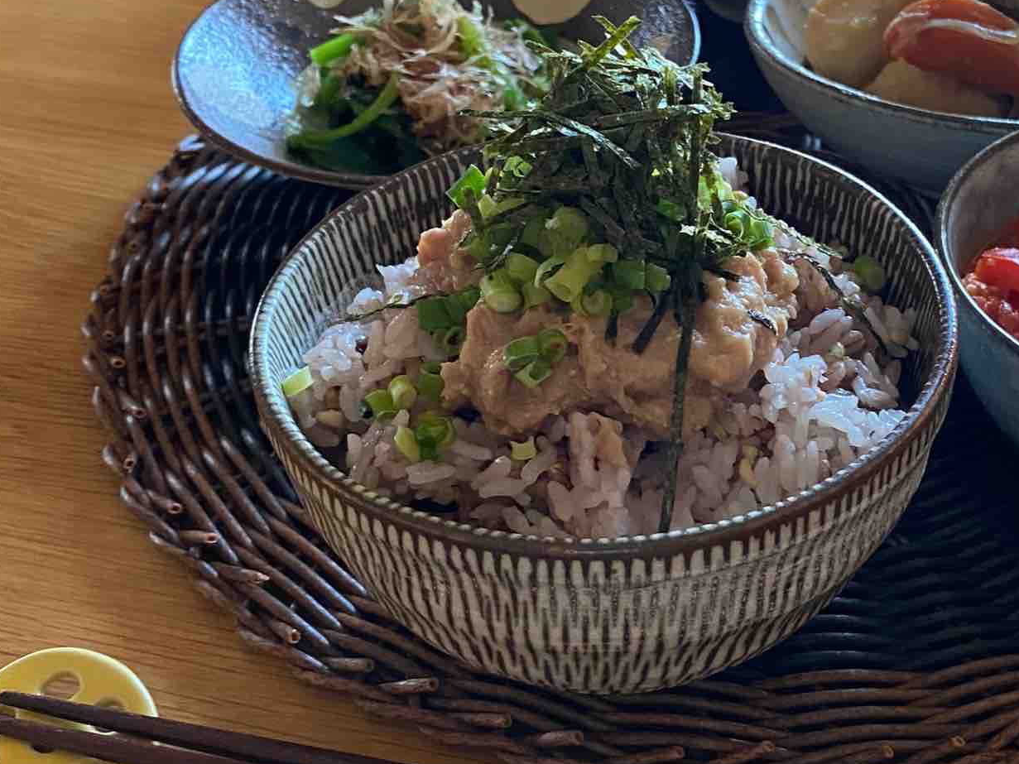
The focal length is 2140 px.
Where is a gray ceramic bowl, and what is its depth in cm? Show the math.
Location: (629, 577)
Opposite edges: (293, 482), (927, 456)
Size in pixels = √((927 - 293)² + (482 - 456)²) = 635 px
True size ≈ 12.1 cm
Distance = focal length · true size / size in pixels = 2140 · 12.1 / 635 = 40.8 cm
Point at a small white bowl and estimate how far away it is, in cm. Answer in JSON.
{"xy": [942, 135], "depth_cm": 55.0}
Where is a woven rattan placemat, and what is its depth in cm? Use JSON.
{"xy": [805, 714], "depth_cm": 42.9}
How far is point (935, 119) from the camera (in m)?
0.548
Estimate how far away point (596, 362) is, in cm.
43.6
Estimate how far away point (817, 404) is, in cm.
44.4
